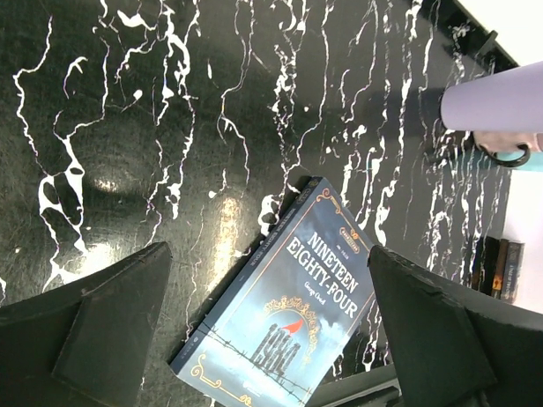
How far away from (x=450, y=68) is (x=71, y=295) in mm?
542

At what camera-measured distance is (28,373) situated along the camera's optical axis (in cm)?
6.3

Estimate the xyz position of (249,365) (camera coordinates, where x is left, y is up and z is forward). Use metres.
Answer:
(0.018, -0.139, 0.292)

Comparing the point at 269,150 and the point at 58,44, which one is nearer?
the point at 58,44

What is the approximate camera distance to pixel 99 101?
0.729 feet

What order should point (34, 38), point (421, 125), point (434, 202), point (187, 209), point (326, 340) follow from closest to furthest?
point (34, 38) → point (187, 209) → point (326, 340) → point (421, 125) → point (434, 202)

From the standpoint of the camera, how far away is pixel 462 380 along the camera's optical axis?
0.253 ft

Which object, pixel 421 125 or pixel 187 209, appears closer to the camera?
pixel 187 209

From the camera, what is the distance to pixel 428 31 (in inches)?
17.26

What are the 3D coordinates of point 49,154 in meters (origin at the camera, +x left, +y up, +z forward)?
(0.135, 0.030, 0.209)

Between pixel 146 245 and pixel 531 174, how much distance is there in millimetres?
782

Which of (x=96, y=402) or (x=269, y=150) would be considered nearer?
(x=96, y=402)

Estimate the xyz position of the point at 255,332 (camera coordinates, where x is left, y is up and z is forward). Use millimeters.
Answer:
(14, -111, 294)

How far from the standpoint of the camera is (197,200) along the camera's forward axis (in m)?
0.269

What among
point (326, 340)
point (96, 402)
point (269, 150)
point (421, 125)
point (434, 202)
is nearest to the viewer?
point (96, 402)

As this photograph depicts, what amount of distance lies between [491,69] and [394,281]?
23.39 inches

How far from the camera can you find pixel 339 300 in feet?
1.154

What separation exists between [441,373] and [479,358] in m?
0.019

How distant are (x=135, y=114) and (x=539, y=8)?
584 millimetres

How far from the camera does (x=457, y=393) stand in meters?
0.079

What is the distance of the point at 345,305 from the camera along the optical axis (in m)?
0.356

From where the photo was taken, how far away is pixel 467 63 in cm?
50.8

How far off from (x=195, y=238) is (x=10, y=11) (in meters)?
0.178
